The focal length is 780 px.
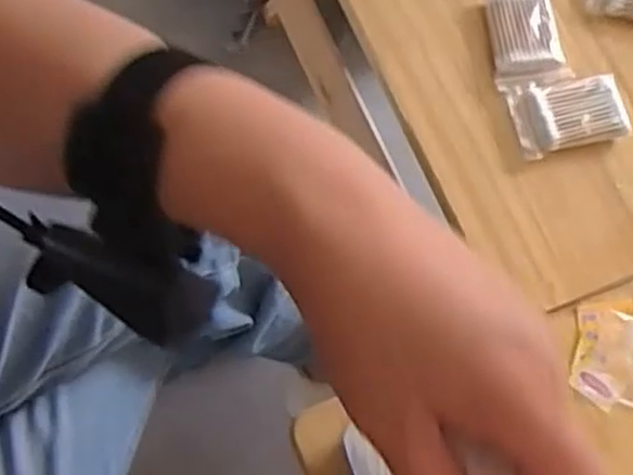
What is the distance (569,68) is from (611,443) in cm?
30.9

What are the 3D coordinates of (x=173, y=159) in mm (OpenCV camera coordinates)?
(-48, -26, 264)

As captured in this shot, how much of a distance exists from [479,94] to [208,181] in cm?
46.5

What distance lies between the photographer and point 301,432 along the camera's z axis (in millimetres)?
561

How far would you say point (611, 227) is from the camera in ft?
2.164

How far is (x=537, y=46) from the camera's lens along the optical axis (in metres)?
0.688

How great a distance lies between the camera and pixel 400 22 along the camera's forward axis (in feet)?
2.267

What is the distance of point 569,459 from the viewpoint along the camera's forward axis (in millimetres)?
237

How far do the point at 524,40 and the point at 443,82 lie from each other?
7.8cm

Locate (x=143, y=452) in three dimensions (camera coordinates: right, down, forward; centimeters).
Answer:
(-24.5, 30.5, 108.1)

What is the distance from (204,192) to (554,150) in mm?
471

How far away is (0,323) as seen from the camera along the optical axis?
472mm

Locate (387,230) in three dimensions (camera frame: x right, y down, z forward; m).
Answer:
(0.022, -0.002, 0.248)

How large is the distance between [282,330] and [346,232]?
40.1 centimetres

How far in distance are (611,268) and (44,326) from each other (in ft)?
1.452

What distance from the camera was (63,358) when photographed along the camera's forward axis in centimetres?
49.0

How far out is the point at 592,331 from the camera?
2.055 ft

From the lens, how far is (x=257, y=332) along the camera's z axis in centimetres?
59.0
